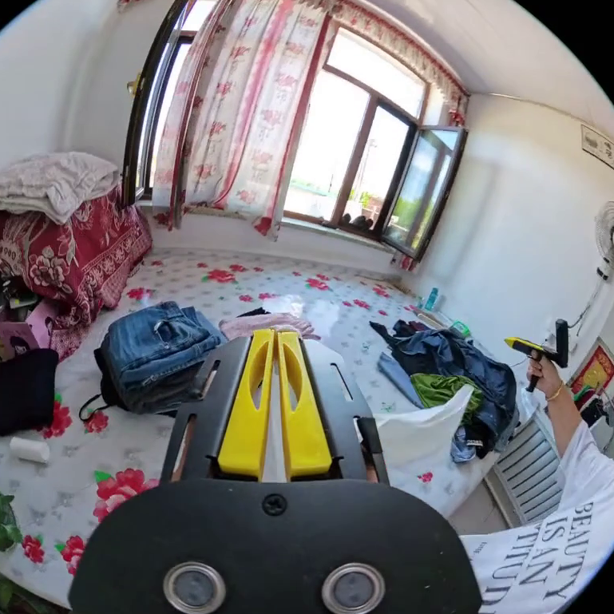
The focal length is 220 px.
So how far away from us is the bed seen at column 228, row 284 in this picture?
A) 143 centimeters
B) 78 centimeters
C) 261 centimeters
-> A
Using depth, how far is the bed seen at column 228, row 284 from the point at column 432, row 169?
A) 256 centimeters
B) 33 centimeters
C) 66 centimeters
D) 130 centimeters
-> A
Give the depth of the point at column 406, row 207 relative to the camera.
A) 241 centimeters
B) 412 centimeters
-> A
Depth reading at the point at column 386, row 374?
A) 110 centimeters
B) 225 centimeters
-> A
